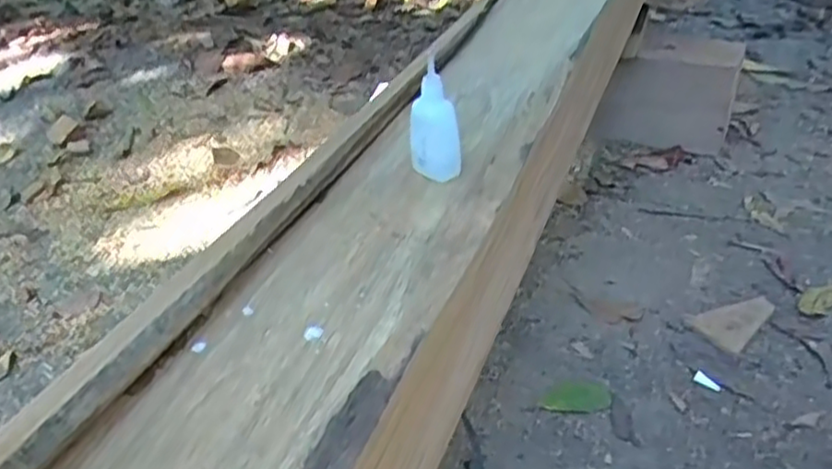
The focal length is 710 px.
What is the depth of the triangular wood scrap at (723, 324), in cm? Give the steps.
Edges: (691, 327), (774, 306)
True size ≈ 12.3 cm
Size in pixels = sqrt((774 - 691)^2 + (327 - 306)^2) = 86 px
Depth = focal length * true size / size in pixels = 710 * 12.3 / 86 = 101.5 cm
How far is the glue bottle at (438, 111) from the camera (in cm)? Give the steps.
Edges: (432, 55), (440, 183)
True size ≈ 9.6 cm
Size in pixels = sqrt((440 - 432)^2 + (183 - 55)^2) = 128 px
Depth = focal length * true size / size in pixels = 710 * 9.6 / 128 = 53.2 cm
